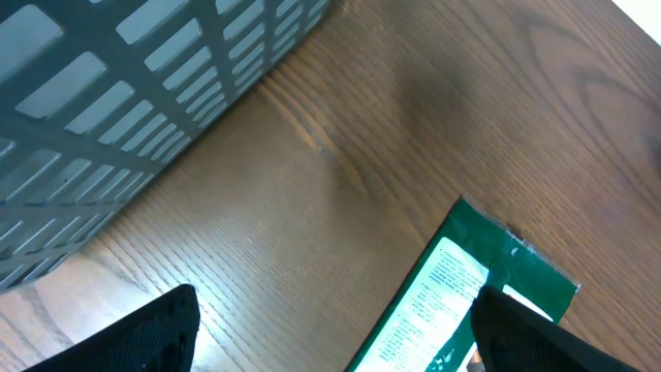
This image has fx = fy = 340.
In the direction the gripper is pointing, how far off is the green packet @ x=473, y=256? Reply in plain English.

The axial distance from the jaws to the green packet @ x=473, y=256 is 17.2 cm.

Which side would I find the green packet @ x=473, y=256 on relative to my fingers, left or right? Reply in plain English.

For alignment with the green packet @ x=473, y=256, the direction of travel is right.

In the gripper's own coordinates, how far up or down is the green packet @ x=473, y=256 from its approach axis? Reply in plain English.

For the arm to point straight at the green packet @ x=473, y=256, its up/down shift in the gripper's own frame is 11.7 cm down.

